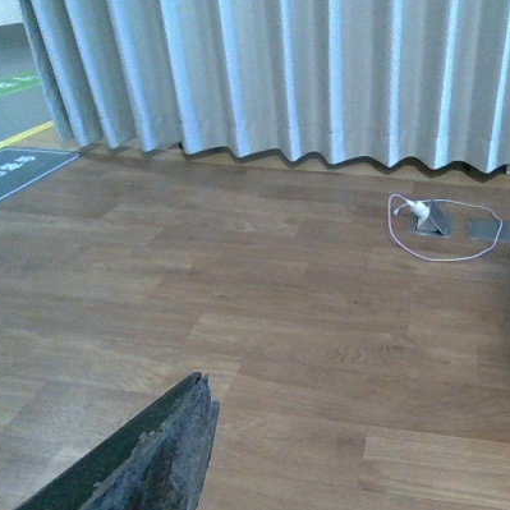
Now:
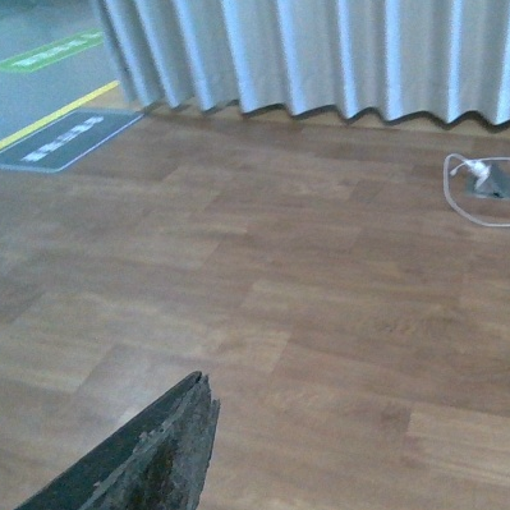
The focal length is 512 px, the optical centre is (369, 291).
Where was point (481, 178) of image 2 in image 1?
[422, 217]
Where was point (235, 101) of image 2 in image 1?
[178, 144]
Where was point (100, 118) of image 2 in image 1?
[31, 157]
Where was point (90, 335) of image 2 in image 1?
[20, 372]
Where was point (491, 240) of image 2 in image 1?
[435, 273]
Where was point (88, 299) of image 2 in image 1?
[18, 336]
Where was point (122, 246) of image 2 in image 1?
[56, 281]
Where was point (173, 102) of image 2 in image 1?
[112, 143]
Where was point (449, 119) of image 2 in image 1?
[389, 164]
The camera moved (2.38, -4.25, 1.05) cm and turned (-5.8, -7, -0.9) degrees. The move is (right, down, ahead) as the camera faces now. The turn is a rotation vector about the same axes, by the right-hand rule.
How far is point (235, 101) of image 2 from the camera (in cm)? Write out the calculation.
In image 1: (178, 144)
Lens distortion: small
Corrected for the turn = (178, 144) rotated by (5.8, 7, 0.9) degrees = (244, 90)
Disparity in y = 90 - 101 = -11 px
Pixels from centre = 90 - 291 = -201 px
Depth = (focal length * move down - pixels from centre * move ahead) / disparity = (512 * (-4.25) - (-201) * 1.05) / (-11) = (-2176 - (-211.05)) / (-11) = -1964.95 / (-11) = 178.6 cm
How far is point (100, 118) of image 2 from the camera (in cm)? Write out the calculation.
In image 1: (31, 157)
Lens distortion: small
Corrected for the turn = (31, 157) rotated by (5.8, 7, 0.9) degrees = (108, 107)
Disparity in y = 107 - 118 = -11 px
Pixels from centre = 107 - 291 = -184 px
Depth = (focal length * move down - pixels from centre * move ahead) / disparity = (512 * (-4.25) - (-184) * 1.05) / (-11) = (-2176 - (-193.2)) / (-11) = -1982.8 / (-11) = 180.3 cm
